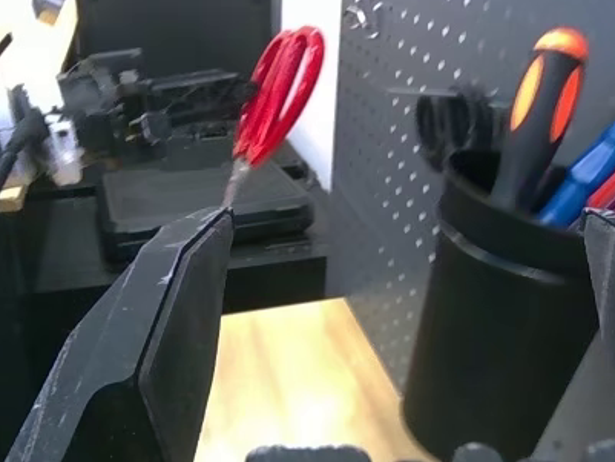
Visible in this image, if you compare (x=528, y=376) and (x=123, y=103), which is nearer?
(x=528, y=376)

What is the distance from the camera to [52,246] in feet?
3.236

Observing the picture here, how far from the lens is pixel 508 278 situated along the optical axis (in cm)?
20.4

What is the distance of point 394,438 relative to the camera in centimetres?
52.6

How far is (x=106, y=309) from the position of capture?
9.3 cm

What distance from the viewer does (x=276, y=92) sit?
1.126 ft

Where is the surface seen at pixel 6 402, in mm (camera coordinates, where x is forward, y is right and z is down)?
(743, -345, 197)

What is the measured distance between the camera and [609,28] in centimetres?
26.6

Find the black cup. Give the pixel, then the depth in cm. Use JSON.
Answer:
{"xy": [508, 303], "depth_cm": 20.8}

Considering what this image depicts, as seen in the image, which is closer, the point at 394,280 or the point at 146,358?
the point at 146,358

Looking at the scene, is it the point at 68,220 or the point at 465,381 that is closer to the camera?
the point at 465,381

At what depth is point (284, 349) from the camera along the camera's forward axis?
0.623 m

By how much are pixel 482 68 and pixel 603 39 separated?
10.9cm

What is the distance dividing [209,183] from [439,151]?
2.503 feet

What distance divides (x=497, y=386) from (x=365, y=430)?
12.90 inches

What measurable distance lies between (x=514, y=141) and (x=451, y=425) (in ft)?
0.387

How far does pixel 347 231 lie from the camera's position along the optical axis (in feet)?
2.174

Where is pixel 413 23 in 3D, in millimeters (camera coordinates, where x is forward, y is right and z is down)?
(462, 83, -163)
